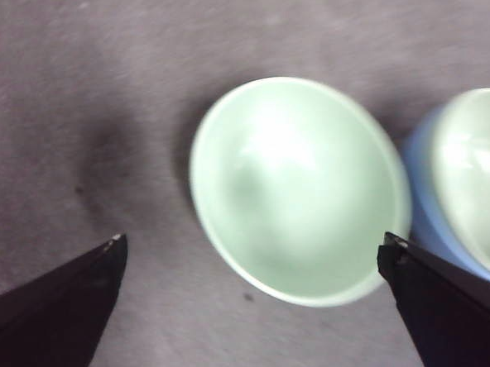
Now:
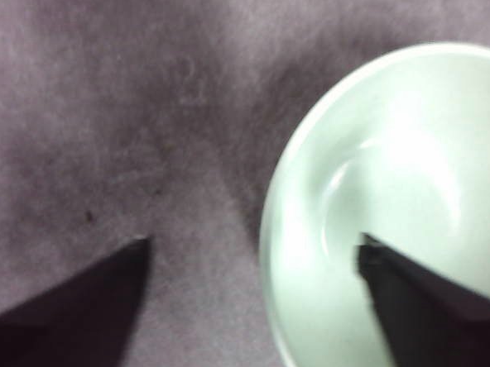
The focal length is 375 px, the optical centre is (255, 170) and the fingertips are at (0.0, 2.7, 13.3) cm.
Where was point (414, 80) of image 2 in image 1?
[271, 100]
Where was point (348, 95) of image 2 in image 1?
[232, 105]
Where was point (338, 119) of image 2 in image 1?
[230, 123]
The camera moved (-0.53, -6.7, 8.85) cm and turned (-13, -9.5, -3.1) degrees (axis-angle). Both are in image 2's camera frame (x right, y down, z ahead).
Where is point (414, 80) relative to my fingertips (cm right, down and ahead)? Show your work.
Match in image 1: (271, 100)
Lens distortion: small
Corrected for the turn = (271, 100) rotated by (13, 9.5, 3.1) degrees = (345, 6)
Shift in y = 6 - 80 = -74 px
Pixels from centre = 6 - 170 = -164 px
Depth = (focal length × move down - pixels from centre × move ahead) / shift = (375 × (-6.7) - (-164) × 8.85) / (-74) = (-2512.5 - (-1451.4)) / (-74) = -1061.1 / (-74) = 14.3 cm
Right of the camera = (x - centre x) × depth / focal length = (414 - 255) × 14.3 / 375 = 6.1 cm
Down from the camera = (y - centre y) × depth / focal length = (80 - 170) × 14.3 / 375 = -3.4 cm
Offset = (right, down, depth) - fingertips = (6.1, -3.4, 14.3) - (0.0, 2.7, 13.3) = (6.1, -6.1, 1.0) cm
Between the fingers? no
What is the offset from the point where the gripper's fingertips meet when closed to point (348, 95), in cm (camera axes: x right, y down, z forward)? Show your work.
Match in image 1: (232, 105)
Lens distortion: small
Corrected for the turn = (232, 105) rotated by (13, 9.5, 3.1) degrees = (301, 12)
Shift in y = 12 - 95 = -83 px
Pixels from centre = 12 - 170 = -158 px
Depth = (focal length × move down - pixels from centre × move ahead) / shift = (375 × (-6.7) - (-158) × 8.85) / (-83) = (-2512.5 - (-1398.3)) / (-83) = -1114.2 / (-83) = 13.4 cm
Right of the camera = (x - centre x) × depth / focal length = (348 - 255) × 13.4 / 375 = 3.3 cm
Down from the camera = (y - centre y) × depth / focal length = (95 - 170) × 13.4 / 375 = -2.7 cm
Offset = (right, down, depth) - fingertips = (3.3, -2.7, 13.4) - (0.0, 2.7, 13.3) = (3.3, -5.4, 0.1) cm
Between the fingers? no
